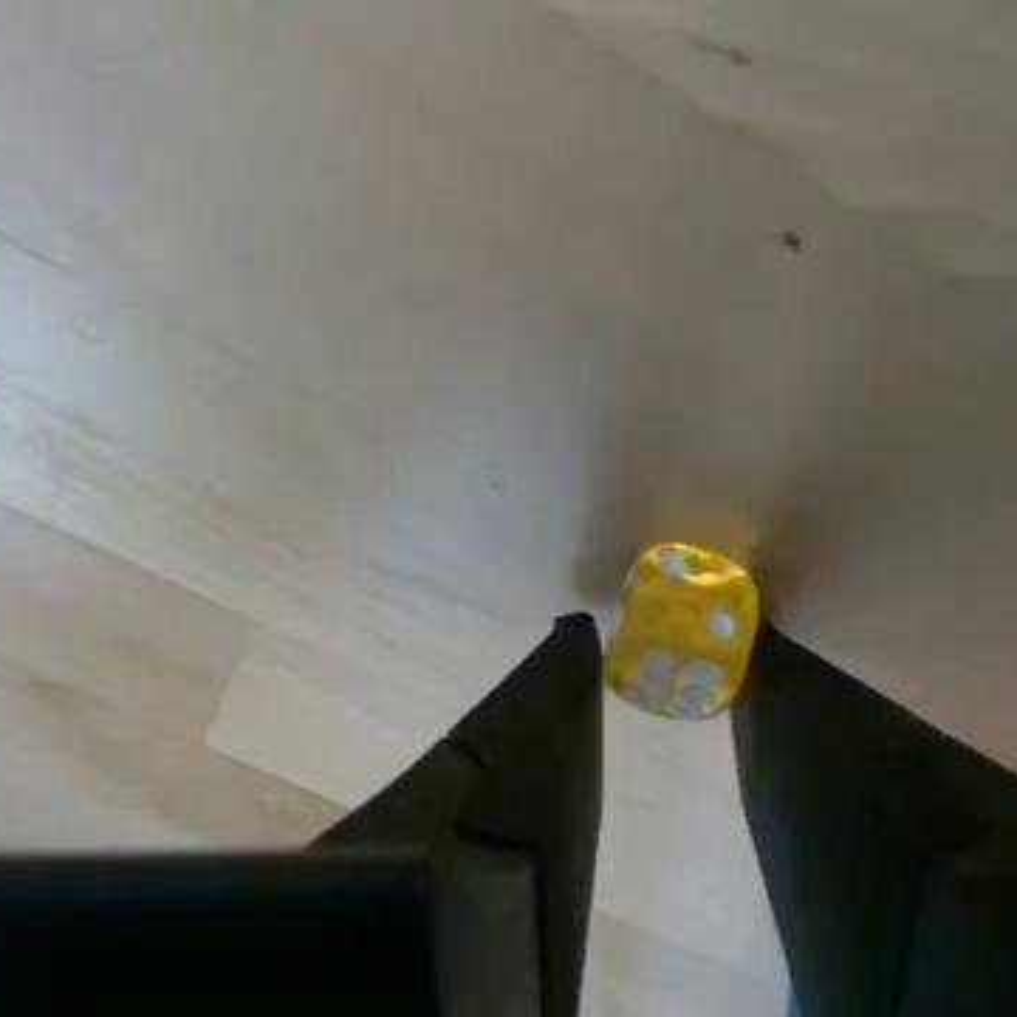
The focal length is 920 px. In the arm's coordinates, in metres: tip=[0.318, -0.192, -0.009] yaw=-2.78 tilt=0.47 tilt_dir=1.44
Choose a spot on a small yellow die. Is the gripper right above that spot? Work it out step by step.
Small yellow die: at (679, 651)
Where the gripper would land: (678, 663)
Error right in the image ≈ 0.001 m
Error up in the image ≈ 0.011 m
Image right, in the arm's axes = (cos(yaw), sin(yaw)) = (cos(-2.78), sin(-2.78)) = (-0.935, -0.354)
Image up, in the arm's axes = (-sin(yaw), cos(yaw)) = (0.354, -0.935)
Move = error right × image right + error up × image up = 0.001 × (-0.935, -0.354) + 0.011 × (0.354, -0.935) = (0.003, -0.011) m
New position = tip + move = (0.318, -0.192) + (0.003, -0.011) = (0.321, -0.203) m
Length of the move = √(0.003² + (-0.011)²) = 0.011 m
Lined up (within 0.02 m)? 0.011 < 0.02, so yes
